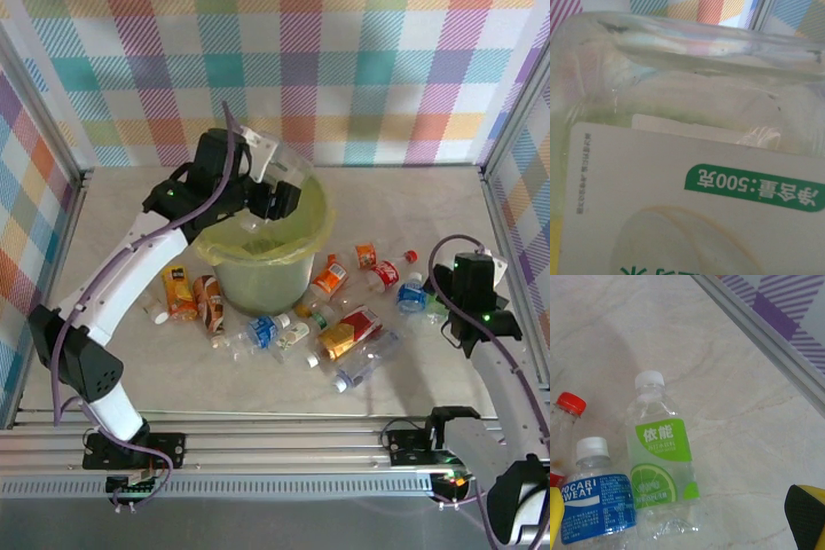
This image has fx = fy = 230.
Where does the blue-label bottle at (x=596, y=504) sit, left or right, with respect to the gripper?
left
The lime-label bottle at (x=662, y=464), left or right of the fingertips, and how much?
left: 0.4 inches
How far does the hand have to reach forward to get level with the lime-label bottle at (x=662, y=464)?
3.4 inches
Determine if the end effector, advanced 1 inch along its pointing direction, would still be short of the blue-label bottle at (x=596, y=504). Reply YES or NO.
YES
